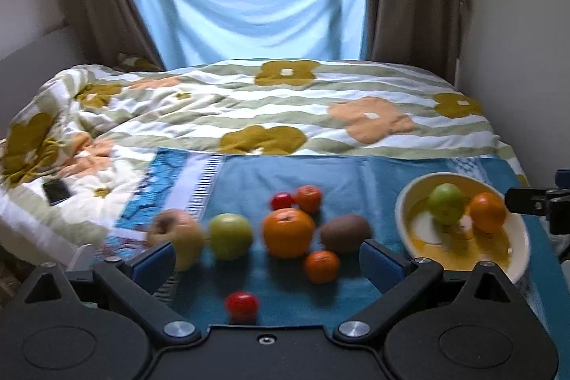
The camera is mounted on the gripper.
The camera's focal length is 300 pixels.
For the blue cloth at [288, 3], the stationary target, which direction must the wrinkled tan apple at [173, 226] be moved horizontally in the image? Right.
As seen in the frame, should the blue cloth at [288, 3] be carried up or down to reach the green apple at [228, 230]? Down.
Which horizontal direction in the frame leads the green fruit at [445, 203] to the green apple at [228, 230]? Left.
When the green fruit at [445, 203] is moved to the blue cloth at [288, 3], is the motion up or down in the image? Up.
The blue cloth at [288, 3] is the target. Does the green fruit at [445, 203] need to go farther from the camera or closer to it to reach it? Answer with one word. Farther.
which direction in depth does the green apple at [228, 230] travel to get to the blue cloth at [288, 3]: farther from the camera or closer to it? Farther.
